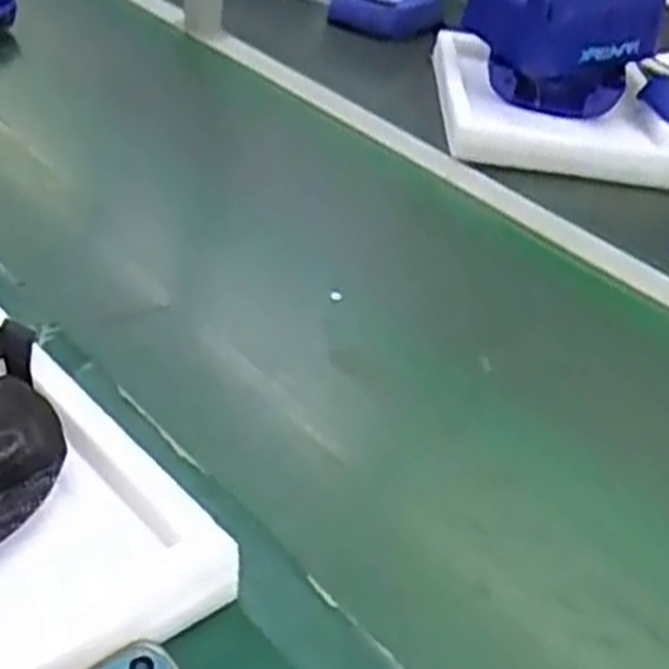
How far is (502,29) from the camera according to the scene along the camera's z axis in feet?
4.313

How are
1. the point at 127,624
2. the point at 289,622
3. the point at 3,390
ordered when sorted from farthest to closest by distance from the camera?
the point at 3,390
the point at 289,622
the point at 127,624

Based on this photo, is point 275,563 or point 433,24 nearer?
point 275,563

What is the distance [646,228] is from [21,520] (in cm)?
88.9

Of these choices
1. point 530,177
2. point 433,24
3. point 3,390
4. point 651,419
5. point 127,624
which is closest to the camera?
point 127,624

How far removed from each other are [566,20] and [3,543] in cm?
98.8

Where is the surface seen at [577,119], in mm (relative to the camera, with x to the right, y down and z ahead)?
(331, -294, 1351)

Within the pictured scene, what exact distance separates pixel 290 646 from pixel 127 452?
16.2cm

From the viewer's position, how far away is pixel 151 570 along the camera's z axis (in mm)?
556

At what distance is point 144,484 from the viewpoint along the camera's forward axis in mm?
615

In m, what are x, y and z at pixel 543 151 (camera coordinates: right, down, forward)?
(0.256, -0.224, 1.209)

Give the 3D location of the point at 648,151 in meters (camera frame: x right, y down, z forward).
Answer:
(0.385, -0.225, 1.215)

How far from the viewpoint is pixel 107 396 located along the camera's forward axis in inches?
29.47

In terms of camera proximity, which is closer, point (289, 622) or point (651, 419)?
point (289, 622)

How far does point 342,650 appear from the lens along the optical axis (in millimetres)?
579

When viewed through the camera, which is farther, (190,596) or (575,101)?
(575,101)

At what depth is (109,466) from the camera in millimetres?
622

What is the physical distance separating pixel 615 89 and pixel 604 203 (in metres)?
0.192

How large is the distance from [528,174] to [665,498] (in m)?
0.493

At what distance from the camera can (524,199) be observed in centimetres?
119.2

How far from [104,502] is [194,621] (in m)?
0.092

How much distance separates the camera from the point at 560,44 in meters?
1.275

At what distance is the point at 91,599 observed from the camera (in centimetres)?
54.0
